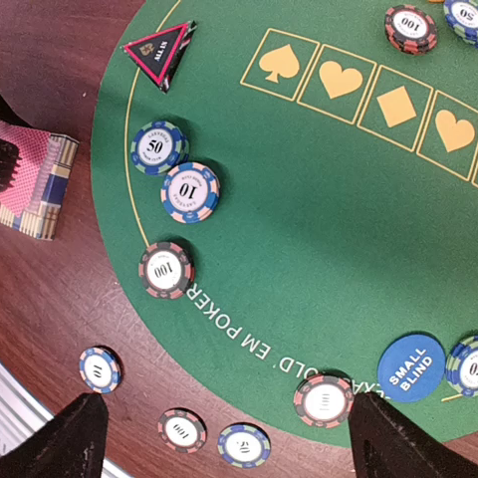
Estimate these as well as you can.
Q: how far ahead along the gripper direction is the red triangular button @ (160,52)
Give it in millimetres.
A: 218
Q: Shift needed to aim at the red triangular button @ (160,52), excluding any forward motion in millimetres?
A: left: 53 / up: 126
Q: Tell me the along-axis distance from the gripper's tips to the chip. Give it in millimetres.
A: 60
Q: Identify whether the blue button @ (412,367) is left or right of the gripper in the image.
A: right
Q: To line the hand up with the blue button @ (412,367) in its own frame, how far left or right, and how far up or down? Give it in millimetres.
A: right: 123 / down: 67
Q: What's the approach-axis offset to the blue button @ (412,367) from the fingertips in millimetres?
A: 75
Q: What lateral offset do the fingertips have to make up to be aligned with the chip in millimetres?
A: right: 163
